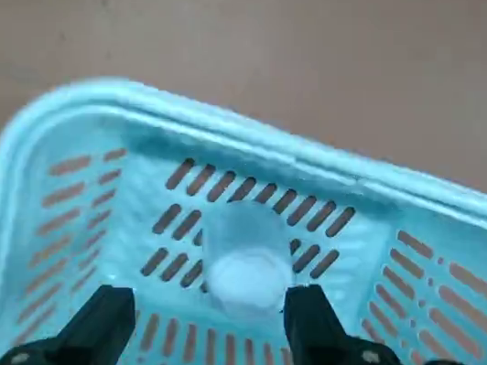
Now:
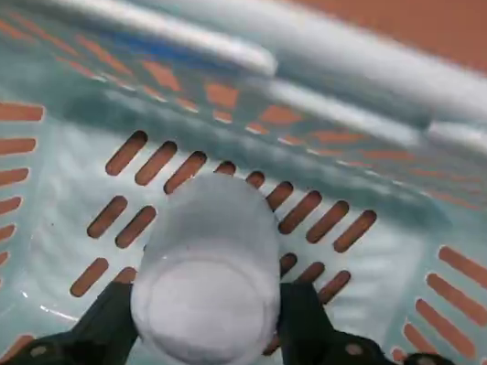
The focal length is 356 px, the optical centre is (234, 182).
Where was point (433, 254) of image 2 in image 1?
[394, 236]
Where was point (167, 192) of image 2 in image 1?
[209, 200]
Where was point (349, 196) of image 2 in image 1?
[335, 198]
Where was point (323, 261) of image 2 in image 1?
[319, 244]
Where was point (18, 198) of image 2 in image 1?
[110, 210]
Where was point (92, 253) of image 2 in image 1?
[156, 245]
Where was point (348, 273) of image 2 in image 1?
[336, 251]
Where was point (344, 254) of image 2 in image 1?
[333, 238]
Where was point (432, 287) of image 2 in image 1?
[393, 258]
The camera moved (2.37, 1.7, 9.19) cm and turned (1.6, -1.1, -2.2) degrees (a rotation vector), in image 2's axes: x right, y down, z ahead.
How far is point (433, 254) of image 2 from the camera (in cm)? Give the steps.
Match in image 1: (394, 236)
Lens distortion: small
With the camera's turn undone = (394, 236) rotated by (-1.6, 1.1, 2.2) degrees = (401, 253)
Shift in x = 401 - 433 = -32 px
Pixels from centre = 401 - 234 = 167 px
Depth = (focal length · move right - pixels from centre · move ahead) / shift = (356 · 2.37 - 167 · 9.19) / (-32) = (843.72 - 1534.73) / (-32) = -691.01 / (-32) = 21.6 cm
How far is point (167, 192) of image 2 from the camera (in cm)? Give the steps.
Match in image 1: (209, 200)
Lens distortion: small
With the camera's turn undone = (209, 200) rotated by (-1.6, 1.1, 2.2) degrees = (215, 209)
Shift in x = 215 - 167 = 48 px
Pixels from centre = 215 - 234 = -19 px
Depth = (focal length · move right - pixels from centre · move ahead) / shift = (356 · 2.37 - (-19) · 9.19) / 48 = (843.72 - (-174.61)) / 48 = 1018.33 / 48 = 21.2 cm
